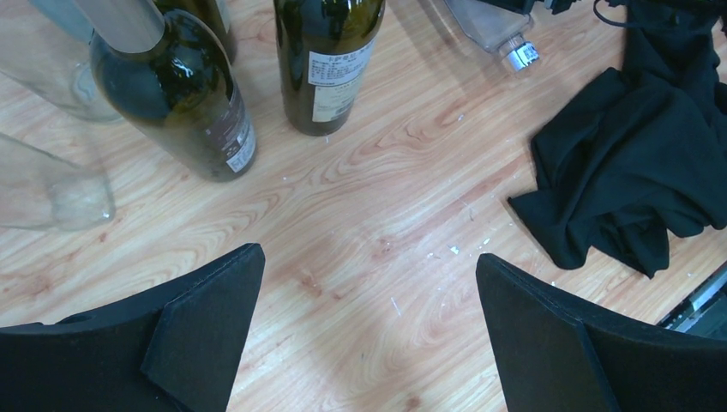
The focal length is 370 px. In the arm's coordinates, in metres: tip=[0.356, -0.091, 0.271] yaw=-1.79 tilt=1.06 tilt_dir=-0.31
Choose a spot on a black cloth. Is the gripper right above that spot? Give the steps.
Black cloth: at (629, 158)
Where the gripper would land: (332, 268)
Error right in the picture: about 0.310 m
Error up in the picture: about 0.122 m
Picture right, in the arm's axes = (cos(yaw), sin(yaw)) = (cos(-1.79), sin(-1.79)) = (-0.217, -0.976)
Picture up, in the arm's axes = (-sin(yaw), cos(yaw)) = (0.976, -0.217)
Move = error right * picture right + error up * picture up = 0.310 * (-0.217, -0.976) + 0.122 * (0.976, -0.217) = (0.052, -0.329) m
Target = tip + move = (0.356, -0.091) + (0.052, -0.329) = (0.408, -0.420) m
Distance to move = sqrt(0.052^2 + (-0.329)^2) = 0.333 m
Lined up (within 0.02 m)? 0.333 >= 0.02, so no
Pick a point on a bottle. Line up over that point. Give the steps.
Bottle: at (159, 66)
Where the gripper would land: (332, 268)
Error right in the picture: about -0.105 m
Error up in the picture: about 0.096 m
Picture right, in the arm's axes = (cos(yaw), sin(yaw)) = (cos(-1.79), sin(-1.79)) = (-0.217, -0.976)
Picture up, in the arm's axes = (-sin(yaw), cos(yaw)) = (0.976, -0.217)
Move = error right * picture right + error up * picture up = -0.105 * (-0.217, -0.976) + 0.096 * (0.976, -0.217) = (0.116, 0.082) m
Target = tip + move = (0.356, -0.091) + (0.116, 0.082) = (0.472, -0.009) m
Distance to move = sqrt(0.116^2 + 0.082^2) = 0.142 m
Lined up before the move (within 0.02 m)? 0.142 >= 0.02, so no
